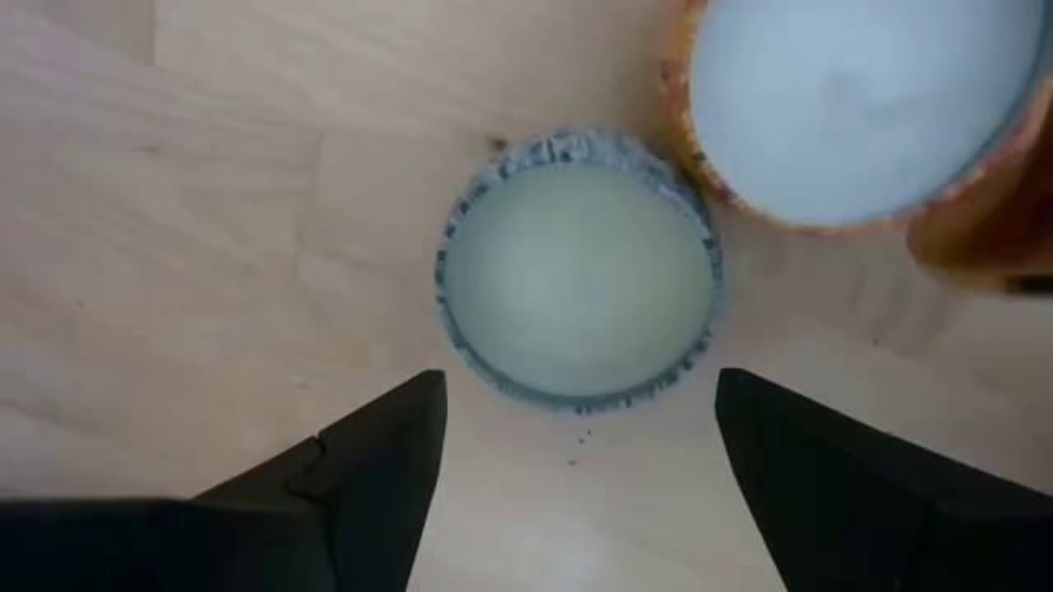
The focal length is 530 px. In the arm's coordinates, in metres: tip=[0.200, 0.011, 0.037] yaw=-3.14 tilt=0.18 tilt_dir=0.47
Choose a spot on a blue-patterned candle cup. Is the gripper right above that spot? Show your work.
Blue-patterned candle cup: at (579, 270)
Where the gripper would land: (584, 355)
Offset right in the picture ≈ -0.002 m
Offset up in the picture ≈ 0.021 m
Picture right, in the arm's axes = (cos(yaw), sin(yaw)) = (cos(-3.14), sin(-3.14)) = (-1.000, -0.002)
Picture up, in the arm's axes = (-sin(yaw), cos(yaw)) = (0.002, -1.000)
Move = offset right × picture right + offset up × picture up = -0.002 × (-1.000, -0.002) + 0.021 × (0.002, -1.000) = (0.002, -0.021) m
New position = tip + move = (0.200, 0.011) + (0.002, -0.021) = (0.202, -0.010) m
Length of the move = √(0.002² + (-0.021)²) = 0.021 m
Lined up (within 0.02 m)? 0.021 ≥ 0.02, so no
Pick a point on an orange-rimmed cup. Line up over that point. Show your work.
Orange-rimmed cup: at (856, 101)
Where the gripper would land: (584, 355)
Offset right in the picture ≈ 0.044 m
Offset up in the picture ≈ 0.055 m
Picture right, in the arm's axes = (cos(yaw), sin(yaw)) = (cos(-3.14), sin(-3.14)) = (-1.000, -0.002)
Picture up, in the arm's axes = (-sin(yaw), cos(yaw)) = (0.002, -1.000)
Move = offset right × picture right + offset up × picture up = 0.044 × (-1.000, -0.002) + 0.055 × (0.002, -1.000) = (-0.044, -0.055) m
New position = tip + move = (0.200, 0.011) + (-0.044, -0.055) = (0.156, -0.044) m
Length of the move = √((-0.044)² + (-0.055)²) = 0.070 m
Lined up before the move (within 0.02 m)? 0.070 ≥ 0.02, so no
